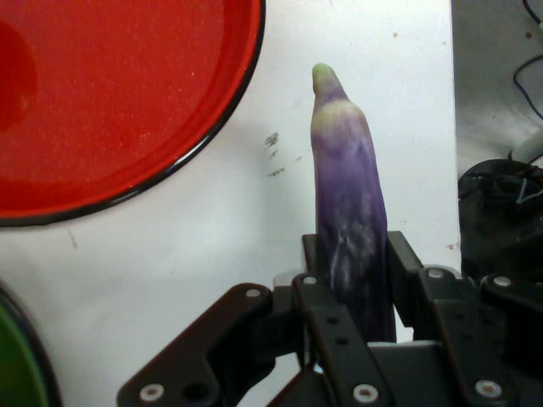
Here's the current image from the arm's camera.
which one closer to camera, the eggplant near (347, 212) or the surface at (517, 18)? eggplant near (347, 212)
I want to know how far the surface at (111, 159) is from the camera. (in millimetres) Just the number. 281
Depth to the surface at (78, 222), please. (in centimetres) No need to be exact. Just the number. 28
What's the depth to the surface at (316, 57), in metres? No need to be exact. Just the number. 0.32
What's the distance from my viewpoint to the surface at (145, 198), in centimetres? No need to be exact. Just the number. 28
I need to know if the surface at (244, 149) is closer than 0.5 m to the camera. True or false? True
